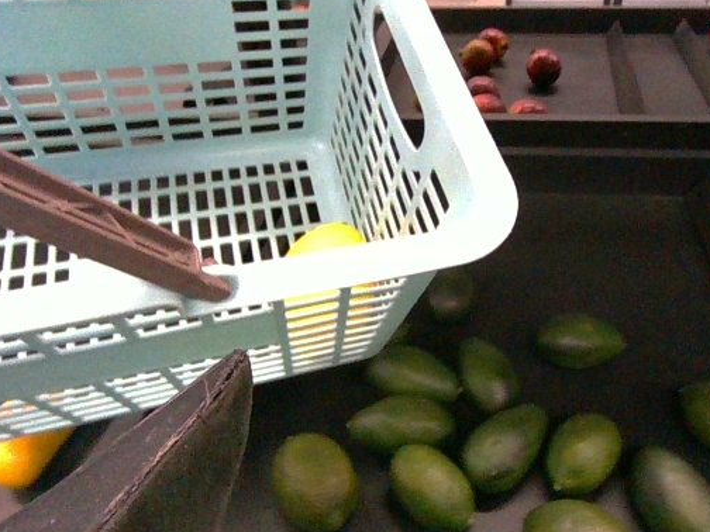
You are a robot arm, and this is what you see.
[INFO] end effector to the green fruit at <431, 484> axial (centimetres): 18.7
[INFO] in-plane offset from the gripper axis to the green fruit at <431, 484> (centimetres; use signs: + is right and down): (-1.1, 27.8)
